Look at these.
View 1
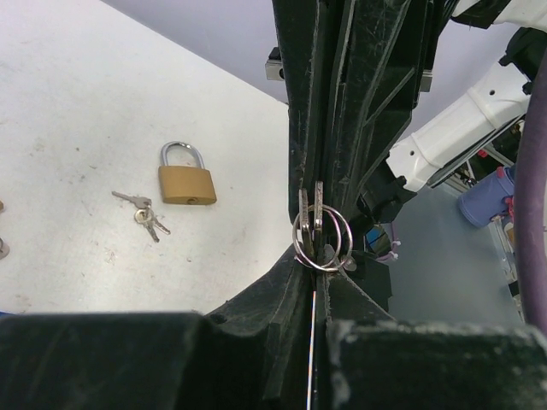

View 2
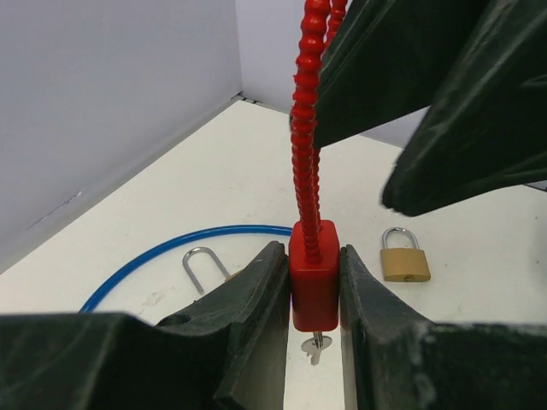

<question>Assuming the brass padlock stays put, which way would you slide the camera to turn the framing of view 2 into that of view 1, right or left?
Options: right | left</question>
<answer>right</answer>
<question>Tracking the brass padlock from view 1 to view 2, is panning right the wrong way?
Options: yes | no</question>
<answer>no</answer>
